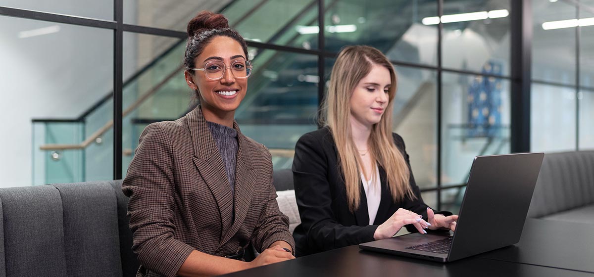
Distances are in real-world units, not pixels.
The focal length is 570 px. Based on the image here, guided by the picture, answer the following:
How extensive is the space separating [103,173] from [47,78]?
1266 millimetres

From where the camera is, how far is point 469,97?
4984mm

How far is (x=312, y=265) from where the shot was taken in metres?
1.20

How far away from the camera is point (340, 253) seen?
4.40 ft

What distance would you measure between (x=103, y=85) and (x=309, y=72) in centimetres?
126

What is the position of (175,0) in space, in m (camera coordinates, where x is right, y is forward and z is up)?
(-0.64, 3.00, 0.72)

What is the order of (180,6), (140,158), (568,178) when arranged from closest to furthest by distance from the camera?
(140,158) → (180,6) → (568,178)

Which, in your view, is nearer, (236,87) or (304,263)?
(304,263)

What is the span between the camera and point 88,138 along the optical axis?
140 inches

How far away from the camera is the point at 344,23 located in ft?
13.0

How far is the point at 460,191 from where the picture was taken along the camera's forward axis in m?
4.92

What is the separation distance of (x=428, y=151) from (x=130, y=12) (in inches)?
114

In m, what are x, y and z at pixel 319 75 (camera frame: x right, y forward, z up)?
(0.13, 3.32, 0.37)

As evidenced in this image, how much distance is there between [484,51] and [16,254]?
4410mm

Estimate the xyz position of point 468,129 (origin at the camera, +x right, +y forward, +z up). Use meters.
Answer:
(1.51, 5.05, 0.08)

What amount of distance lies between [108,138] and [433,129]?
2894 mm

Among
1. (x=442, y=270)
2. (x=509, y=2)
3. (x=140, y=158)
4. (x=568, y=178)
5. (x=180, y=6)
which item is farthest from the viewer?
(x=509, y=2)

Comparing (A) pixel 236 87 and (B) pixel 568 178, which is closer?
(A) pixel 236 87

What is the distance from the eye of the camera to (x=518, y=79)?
5.40m

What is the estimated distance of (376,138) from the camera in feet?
7.29

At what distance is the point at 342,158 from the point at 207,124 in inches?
22.8

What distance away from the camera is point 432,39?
176 inches
